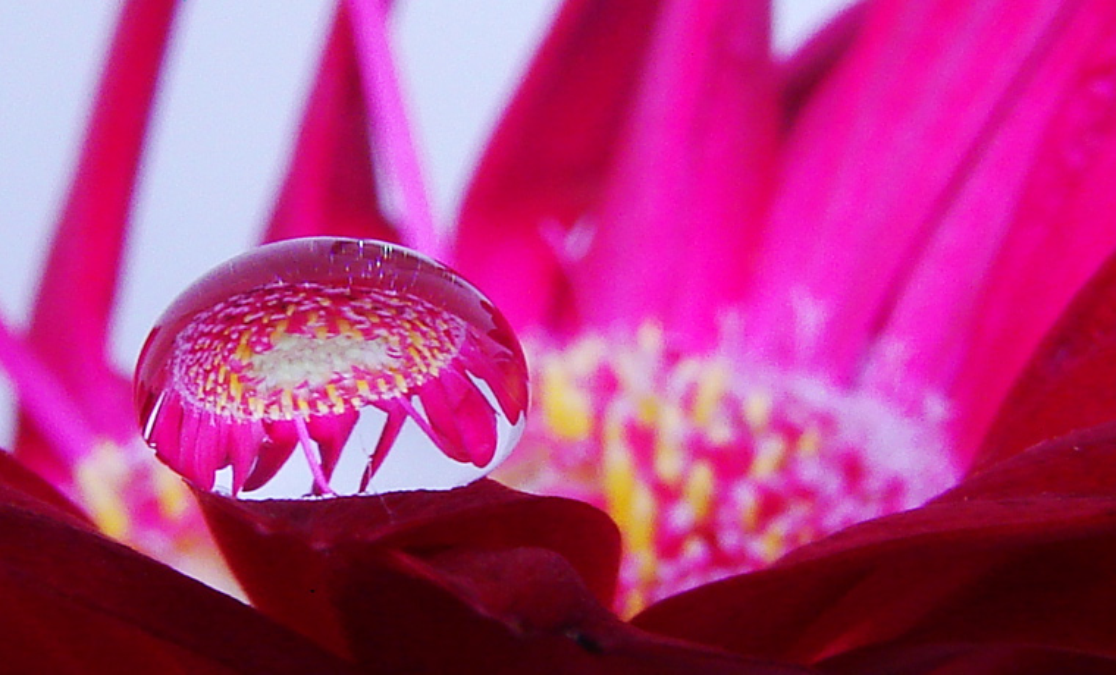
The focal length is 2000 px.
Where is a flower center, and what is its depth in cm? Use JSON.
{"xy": [715, 457], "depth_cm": 5.3}
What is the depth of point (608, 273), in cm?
6.4
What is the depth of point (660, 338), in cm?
6.3
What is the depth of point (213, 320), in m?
0.032
